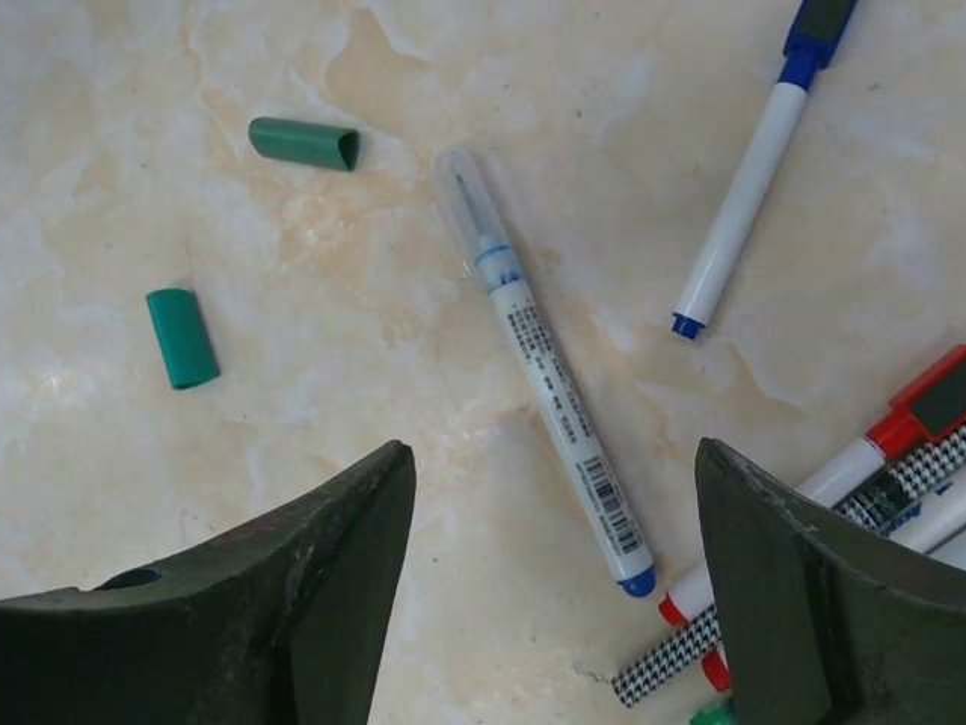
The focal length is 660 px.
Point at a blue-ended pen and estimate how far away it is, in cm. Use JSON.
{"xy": [800, 56], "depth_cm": 16.8}
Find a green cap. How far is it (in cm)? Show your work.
Pixel: (293, 142)
Opposite edges: (249, 136), (359, 151)
Size in the image = sqrt((359 - 249)^2 + (151 - 136)^2) = 111 px
True size ≈ 3.2 cm
Distance = focal length * true size / size in the image = 660 * 3.2 / 111 = 19.0 cm
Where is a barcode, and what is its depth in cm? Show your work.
Pixel: (596, 472)
Opposite edges: (589, 460), (634, 550)
Size in the image = sqrt((634 - 589)^2 + (550 - 460)^2) = 101 px
True size ≈ 2.7 cm
Distance = focal length * true size / size in the image = 660 * 2.7 / 101 = 17.6 cm
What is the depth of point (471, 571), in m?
0.193
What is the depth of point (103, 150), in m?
0.212
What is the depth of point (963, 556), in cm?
15.8
